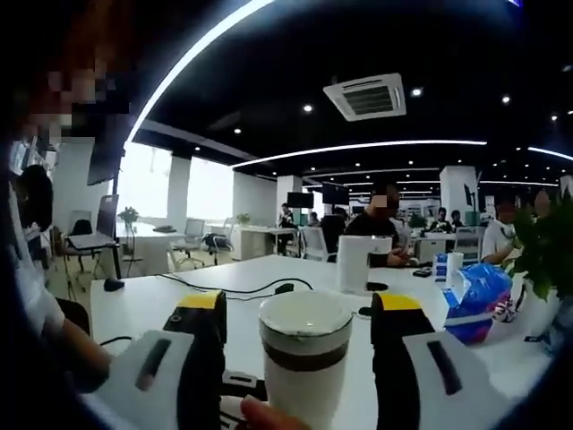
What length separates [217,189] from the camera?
5453 millimetres

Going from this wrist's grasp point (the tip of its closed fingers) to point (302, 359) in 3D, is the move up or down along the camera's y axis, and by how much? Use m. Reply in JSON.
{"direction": "down", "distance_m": 0.026}

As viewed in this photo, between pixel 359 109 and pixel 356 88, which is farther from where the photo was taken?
pixel 359 109

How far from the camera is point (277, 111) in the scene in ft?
10.462

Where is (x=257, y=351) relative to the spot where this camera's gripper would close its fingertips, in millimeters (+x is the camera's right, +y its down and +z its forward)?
(-90, 236, 173)

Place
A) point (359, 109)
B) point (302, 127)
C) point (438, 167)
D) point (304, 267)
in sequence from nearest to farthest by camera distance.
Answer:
point (304, 267) → point (359, 109) → point (302, 127) → point (438, 167)

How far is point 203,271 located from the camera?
81.3 centimetres

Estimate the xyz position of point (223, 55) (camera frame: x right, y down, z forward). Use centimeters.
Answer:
(-94.6, -200.8, 172.1)

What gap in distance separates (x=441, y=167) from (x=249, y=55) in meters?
5.732

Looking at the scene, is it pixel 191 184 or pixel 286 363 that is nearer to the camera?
pixel 286 363

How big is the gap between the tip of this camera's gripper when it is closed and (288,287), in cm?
48.8

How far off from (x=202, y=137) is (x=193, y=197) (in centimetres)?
176.3

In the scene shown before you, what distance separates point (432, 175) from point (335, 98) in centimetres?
463.7

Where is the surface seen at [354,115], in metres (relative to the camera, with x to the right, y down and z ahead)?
(0.908, -1.470, 2.584)

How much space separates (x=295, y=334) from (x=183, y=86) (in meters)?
3.464

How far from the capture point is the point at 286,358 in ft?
0.265

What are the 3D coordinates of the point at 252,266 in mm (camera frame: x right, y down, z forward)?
(-243, 324, 1021)

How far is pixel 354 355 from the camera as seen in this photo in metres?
0.285

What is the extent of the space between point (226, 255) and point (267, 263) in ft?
10.593

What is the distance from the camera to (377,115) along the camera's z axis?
2.458m

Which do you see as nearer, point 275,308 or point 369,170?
point 275,308

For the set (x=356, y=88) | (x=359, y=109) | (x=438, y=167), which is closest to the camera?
(x=356, y=88)

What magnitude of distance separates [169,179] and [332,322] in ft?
17.445

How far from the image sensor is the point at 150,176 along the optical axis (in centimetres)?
364.9

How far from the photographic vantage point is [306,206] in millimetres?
4458

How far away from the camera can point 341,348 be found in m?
0.085

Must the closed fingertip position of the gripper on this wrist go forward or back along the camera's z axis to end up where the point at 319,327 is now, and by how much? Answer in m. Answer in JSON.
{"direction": "back", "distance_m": 0.041}
